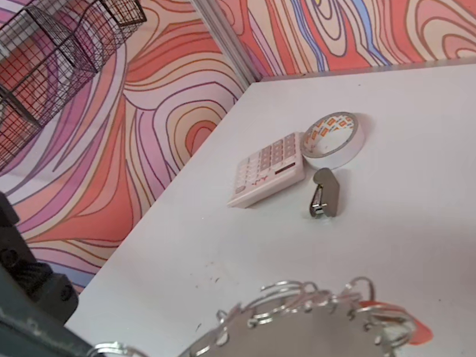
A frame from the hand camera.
> Does the tape roll have a width above 20cm?
no
> Centring the tape roll horizontally in the frame: does it need to travel right or left?
left
